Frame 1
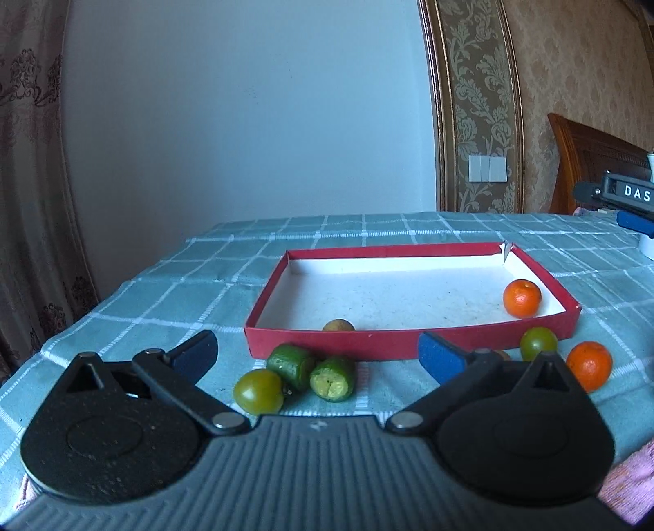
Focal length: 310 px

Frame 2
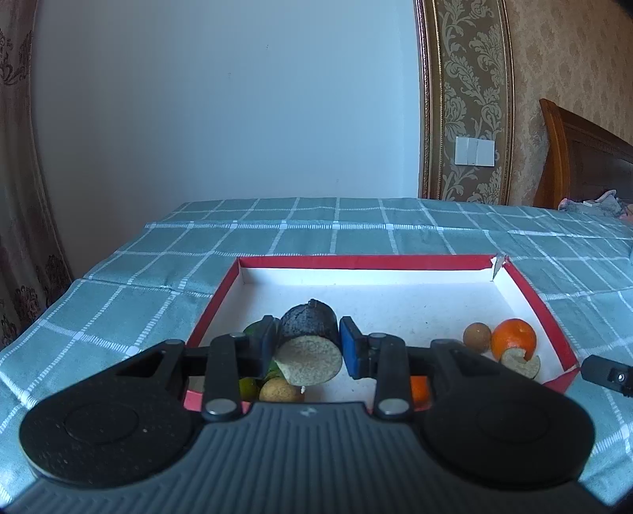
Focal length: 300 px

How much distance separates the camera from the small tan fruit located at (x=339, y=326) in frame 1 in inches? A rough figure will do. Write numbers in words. Nine inches.
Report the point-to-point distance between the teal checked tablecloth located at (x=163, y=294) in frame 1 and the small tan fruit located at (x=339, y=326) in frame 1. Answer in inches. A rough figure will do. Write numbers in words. Ten inches.
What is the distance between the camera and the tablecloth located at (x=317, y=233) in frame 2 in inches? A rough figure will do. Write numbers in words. Eighteen inches.
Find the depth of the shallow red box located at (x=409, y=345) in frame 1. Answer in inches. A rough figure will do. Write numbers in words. Nine inches.
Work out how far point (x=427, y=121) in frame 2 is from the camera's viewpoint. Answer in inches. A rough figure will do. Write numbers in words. Twenty-eight inches.
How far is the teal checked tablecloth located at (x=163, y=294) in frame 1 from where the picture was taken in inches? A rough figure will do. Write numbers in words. Fifteen inches.
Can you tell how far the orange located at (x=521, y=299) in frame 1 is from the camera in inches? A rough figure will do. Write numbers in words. Ten inches.
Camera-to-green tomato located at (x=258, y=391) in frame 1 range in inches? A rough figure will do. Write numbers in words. Seven inches.
